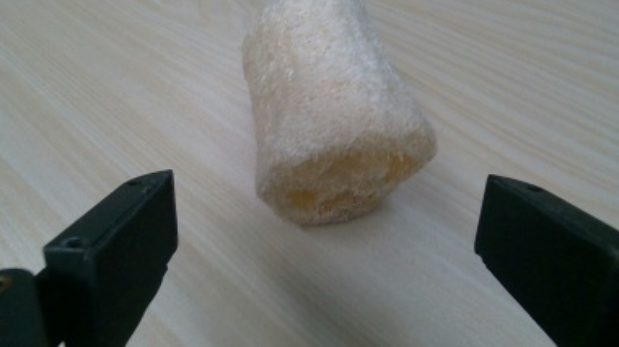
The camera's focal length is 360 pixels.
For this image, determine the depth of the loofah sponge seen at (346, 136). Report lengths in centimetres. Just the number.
10.5
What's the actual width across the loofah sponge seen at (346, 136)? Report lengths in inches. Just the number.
2.0
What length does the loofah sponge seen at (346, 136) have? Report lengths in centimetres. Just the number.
8.8
